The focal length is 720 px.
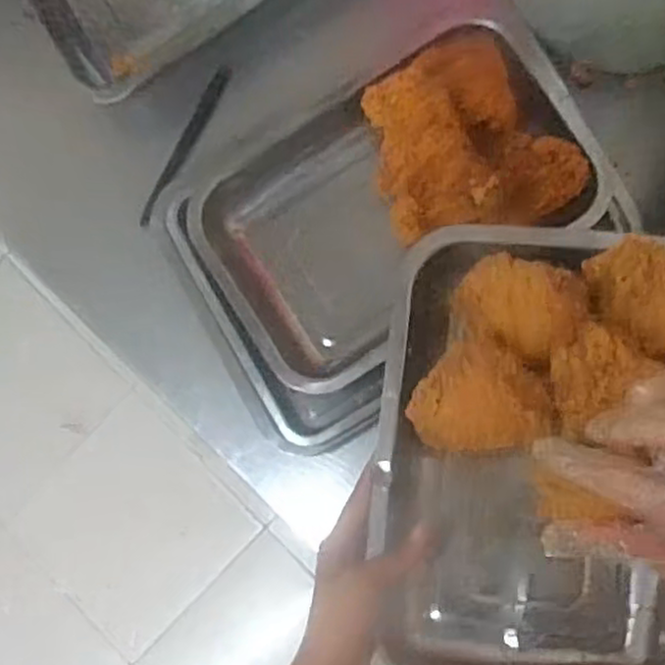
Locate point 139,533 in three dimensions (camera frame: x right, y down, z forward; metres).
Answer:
(-0.379, 0.413, 1.456)

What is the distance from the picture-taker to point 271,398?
2.002ft

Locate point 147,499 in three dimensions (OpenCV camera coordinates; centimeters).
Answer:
(-35.9, 34.4, 145.6)

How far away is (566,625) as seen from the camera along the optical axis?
1.425 ft

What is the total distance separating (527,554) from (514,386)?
11.6 centimetres

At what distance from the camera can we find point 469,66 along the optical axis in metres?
0.595

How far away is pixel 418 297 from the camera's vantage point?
19.70 inches

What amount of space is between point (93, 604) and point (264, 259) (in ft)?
3.537

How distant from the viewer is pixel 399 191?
58.0 cm

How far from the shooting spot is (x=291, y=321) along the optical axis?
0.618 m

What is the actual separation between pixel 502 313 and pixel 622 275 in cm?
7.8

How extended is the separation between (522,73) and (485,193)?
11.7 centimetres

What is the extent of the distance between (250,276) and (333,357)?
3.67 inches

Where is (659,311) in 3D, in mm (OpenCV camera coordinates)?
(205, -11, 439)

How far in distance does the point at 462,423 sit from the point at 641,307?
0.134 meters

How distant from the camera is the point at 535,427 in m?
0.441

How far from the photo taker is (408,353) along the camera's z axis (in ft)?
1.607

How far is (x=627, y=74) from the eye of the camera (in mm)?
603
